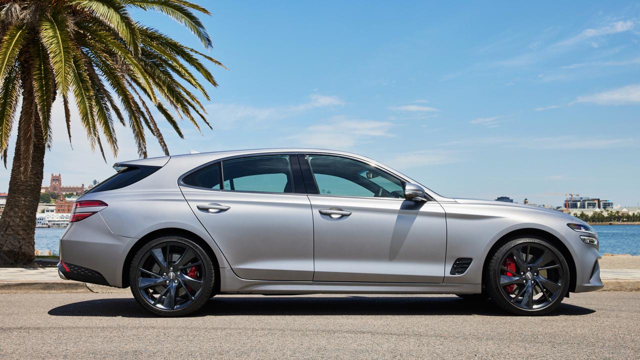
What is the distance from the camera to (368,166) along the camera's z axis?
5742 mm

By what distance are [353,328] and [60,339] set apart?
2316 millimetres

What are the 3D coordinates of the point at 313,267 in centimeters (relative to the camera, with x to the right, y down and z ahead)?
(-6, 82, 539)

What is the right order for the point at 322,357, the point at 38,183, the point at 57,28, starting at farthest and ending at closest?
the point at 38,183
the point at 57,28
the point at 322,357

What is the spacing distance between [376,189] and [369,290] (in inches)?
38.7

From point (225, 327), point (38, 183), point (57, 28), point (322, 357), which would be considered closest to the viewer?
point (322, 357)

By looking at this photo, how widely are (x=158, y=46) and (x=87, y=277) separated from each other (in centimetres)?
856

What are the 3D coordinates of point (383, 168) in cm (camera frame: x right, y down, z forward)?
(62, -12, 570)

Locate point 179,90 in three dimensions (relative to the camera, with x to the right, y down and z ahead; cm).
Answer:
(-339, -215, 1396)

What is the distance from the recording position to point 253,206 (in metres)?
5.47

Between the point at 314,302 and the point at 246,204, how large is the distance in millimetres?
1861

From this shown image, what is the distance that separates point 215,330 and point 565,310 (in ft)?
12.0

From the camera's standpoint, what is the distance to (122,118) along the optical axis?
1441 cm

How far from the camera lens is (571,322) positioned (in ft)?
17.3

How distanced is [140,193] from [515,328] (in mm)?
3626

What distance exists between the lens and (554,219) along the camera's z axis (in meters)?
5.62

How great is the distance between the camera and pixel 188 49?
13977mm

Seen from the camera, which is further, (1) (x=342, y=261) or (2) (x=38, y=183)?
(2) (x=38, y=183)

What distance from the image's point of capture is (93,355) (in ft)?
12.8

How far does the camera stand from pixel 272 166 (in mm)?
5746

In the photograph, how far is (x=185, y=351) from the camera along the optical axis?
4047mm

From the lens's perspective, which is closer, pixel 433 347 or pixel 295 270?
pixel 433 347

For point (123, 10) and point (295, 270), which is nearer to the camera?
point (295, 270)
